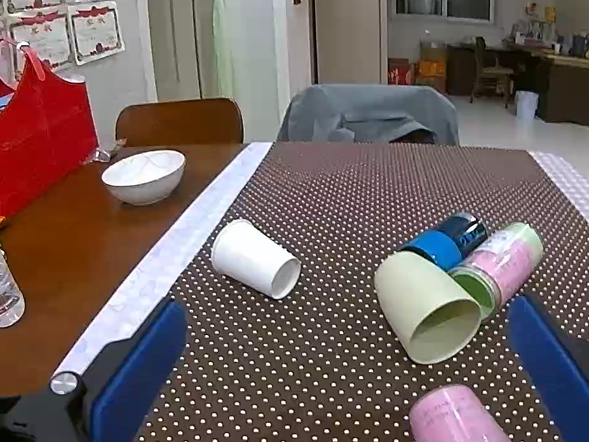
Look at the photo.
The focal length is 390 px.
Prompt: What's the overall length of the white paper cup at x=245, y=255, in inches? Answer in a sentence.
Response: The actual length of the white paper cup at x=245, y=255 is close to 4.2 inches.

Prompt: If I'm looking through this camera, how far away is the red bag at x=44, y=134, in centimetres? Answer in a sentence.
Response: The red bag at x=44, y=134 lies at roughly 70.1 centimetres from the camera.

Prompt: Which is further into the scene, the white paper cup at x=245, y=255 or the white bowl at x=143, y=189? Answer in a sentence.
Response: Of the pair the white paper cup at x=245, y=255 and the white bowl at x=143, y=189, the one farther out is the white bowl.

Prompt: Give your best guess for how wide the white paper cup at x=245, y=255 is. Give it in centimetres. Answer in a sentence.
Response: The physical width of the white paper cup at x=245, y=255 comes out to 6.0 centimetres.

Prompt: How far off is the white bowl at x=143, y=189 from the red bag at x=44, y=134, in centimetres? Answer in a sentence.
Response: As the crow flies, the red bag at x=44, y=134 to the white bowl at x=143, y=189 is 37.5 centimetres.

